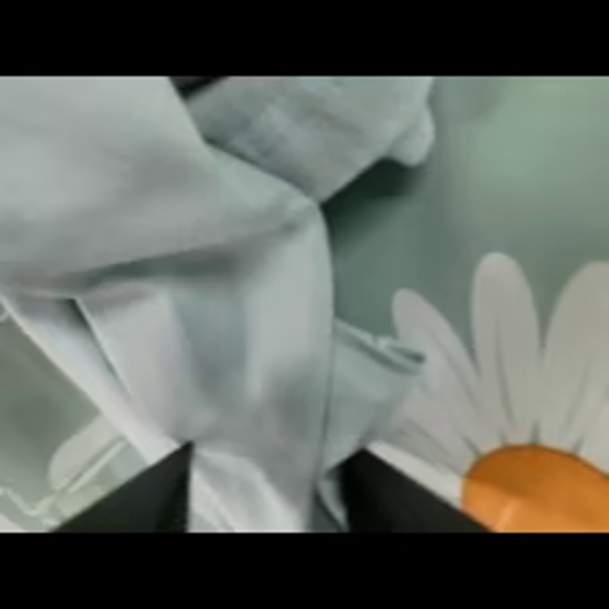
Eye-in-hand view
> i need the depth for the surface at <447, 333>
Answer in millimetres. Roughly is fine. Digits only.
133
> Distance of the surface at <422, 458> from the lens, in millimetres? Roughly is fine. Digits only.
149
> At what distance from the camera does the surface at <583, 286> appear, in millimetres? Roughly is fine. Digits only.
113
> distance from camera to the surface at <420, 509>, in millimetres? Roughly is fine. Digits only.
143
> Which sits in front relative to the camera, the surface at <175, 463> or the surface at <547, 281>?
surface at <547, 281>
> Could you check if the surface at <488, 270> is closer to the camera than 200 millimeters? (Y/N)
Y.
